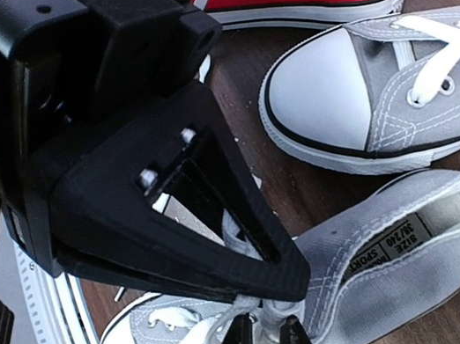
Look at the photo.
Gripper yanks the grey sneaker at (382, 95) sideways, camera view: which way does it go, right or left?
left

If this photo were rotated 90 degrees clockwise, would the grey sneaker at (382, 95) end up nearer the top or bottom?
bottom

